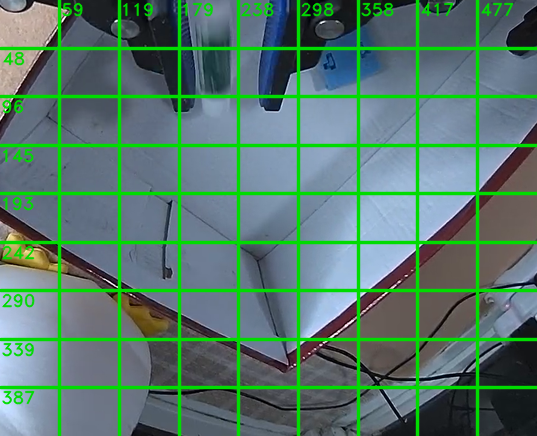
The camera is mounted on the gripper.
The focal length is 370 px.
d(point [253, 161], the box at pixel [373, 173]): 0.081m
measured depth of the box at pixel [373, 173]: 0.242m
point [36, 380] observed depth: 0.173m
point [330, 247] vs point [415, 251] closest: Point [415, 251]
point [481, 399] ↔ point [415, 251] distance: 0.402m
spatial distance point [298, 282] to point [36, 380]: 0.176m
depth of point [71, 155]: 0.188m
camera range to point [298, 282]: 0.239m
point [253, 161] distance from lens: 0.239m
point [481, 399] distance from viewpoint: 0.413m
